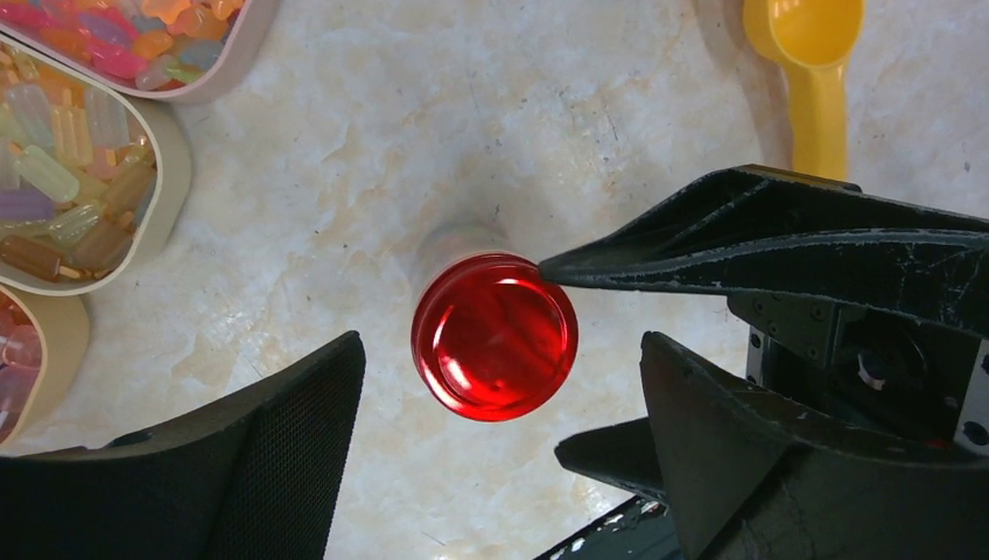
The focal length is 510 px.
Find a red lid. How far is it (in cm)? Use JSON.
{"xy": [495, 336], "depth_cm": 18.9}
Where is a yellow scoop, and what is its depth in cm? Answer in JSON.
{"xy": [816, 70], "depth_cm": 27.2}
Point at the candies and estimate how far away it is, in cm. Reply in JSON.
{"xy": [69, 175], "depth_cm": 24.0}
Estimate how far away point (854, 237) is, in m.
0.122
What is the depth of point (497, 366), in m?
0.190
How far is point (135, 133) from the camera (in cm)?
23.9
